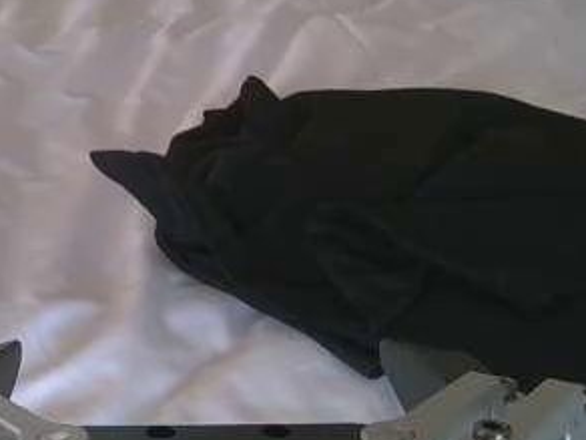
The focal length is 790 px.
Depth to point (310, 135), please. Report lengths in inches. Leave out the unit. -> 21
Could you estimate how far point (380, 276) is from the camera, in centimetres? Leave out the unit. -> 40
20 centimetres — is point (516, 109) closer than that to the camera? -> No
